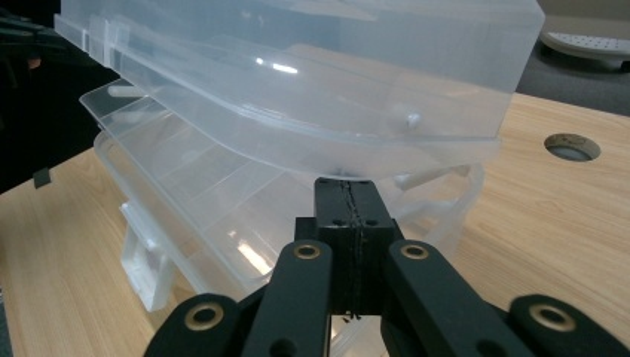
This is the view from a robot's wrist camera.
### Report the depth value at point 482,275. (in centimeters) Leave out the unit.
25.8

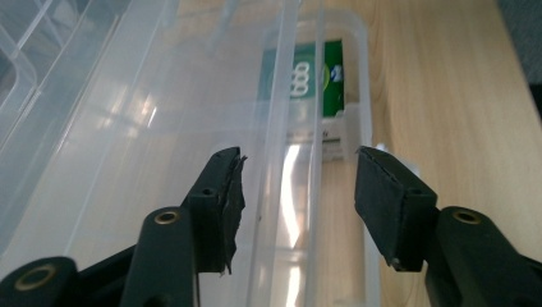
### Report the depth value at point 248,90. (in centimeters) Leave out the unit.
35.3

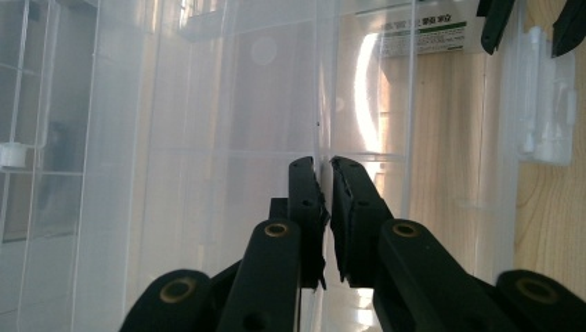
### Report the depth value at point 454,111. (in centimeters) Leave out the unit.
24.6

